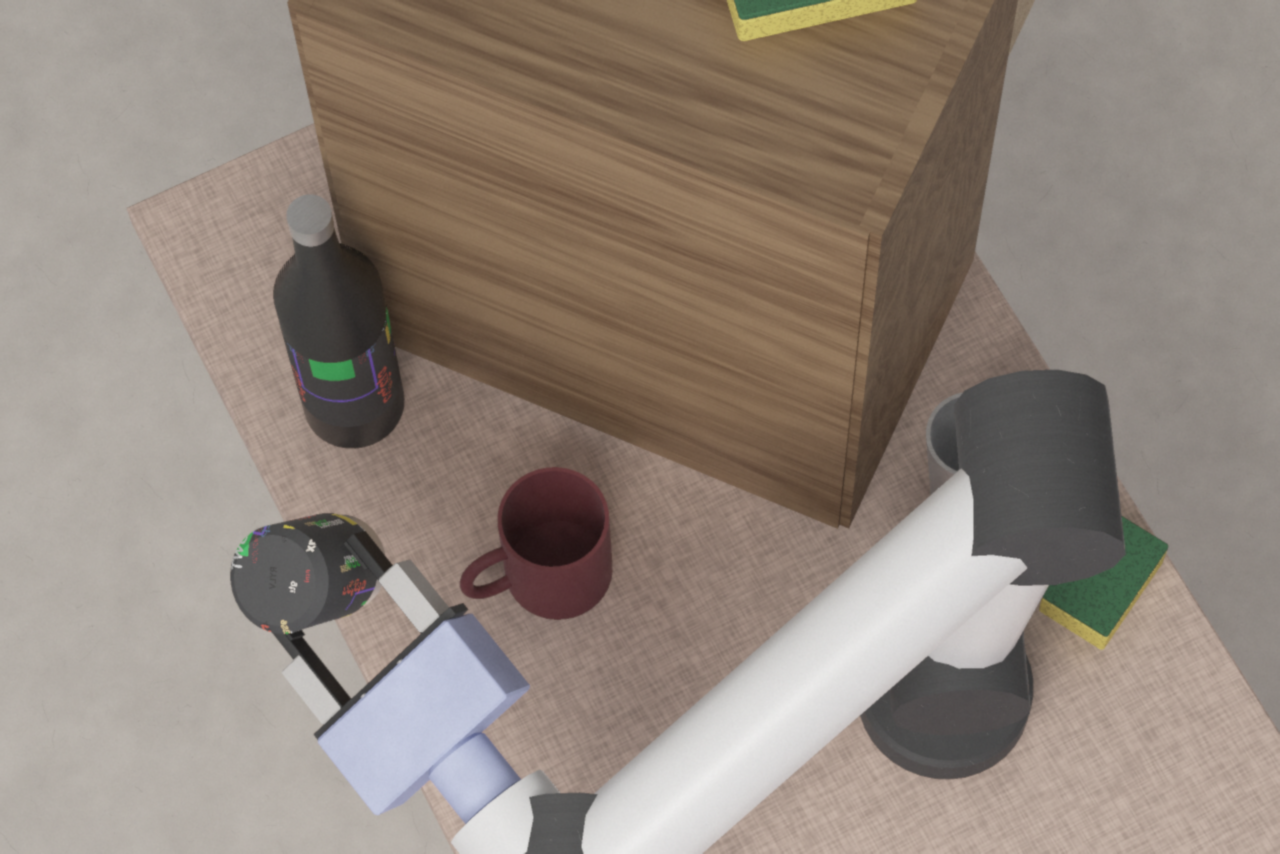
Find the depth of the sponge at pixel column 1107, row 590. I need it in meters. Answer in a sentence. -> The sponge at pixel column 1107, row 590 sits about 2.29 m away.
Tell me which of the mug at pixel column 549, row 545 and the jar at pixel column 301, row 573 sits nearer to the lens. Answer in a sentence. -> The jar is in front.
How far away does the bottle at pixel column 337, row 332 sit from the point where this was shot, in meters? Answer in a sentence. -> It's roughly 2.20 m from the lens.
Give me the depth of the point at column 644, row 165. I need it in meters. Tell me briefly. -> Roughly 1.97 m.
Which sits closer to the camera, the point at column 753, row 287 or the point at column 668, row 471, in this frame? Tell me briefly. -> The point at column 753, row 287, I think.
Say which is nearer to the lens: the point at column 123, row 774 or the point at column 373, row 419. Tell me briefly. -> Closer: the point at column 373, row 419
How far away from the viewer does the point at column 1026, row 697 sit, in meters? Tell me briefly. -> Maybe 2.14 m.
What's the distance from my viewpoint to the point at column 638, row 738, in meters? Tell me briefly. -> Looks like 2.28 m.
